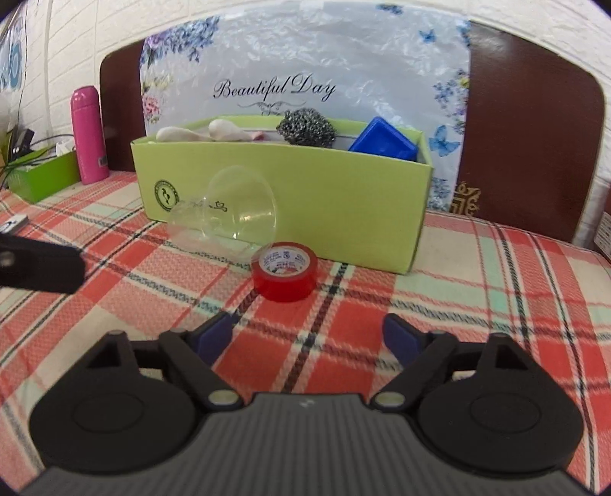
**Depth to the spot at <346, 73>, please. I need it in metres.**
Approx. 0.282 metres

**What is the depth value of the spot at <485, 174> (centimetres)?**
Approx. 28.4 centimetres

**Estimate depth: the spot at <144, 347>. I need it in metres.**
Approx. 0.081 metres

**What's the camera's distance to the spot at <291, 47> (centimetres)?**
Approx. 28.2 centimetres

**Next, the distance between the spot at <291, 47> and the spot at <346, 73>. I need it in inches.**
Approx. 3.0 inches

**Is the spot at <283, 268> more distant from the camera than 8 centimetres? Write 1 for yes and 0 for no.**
1

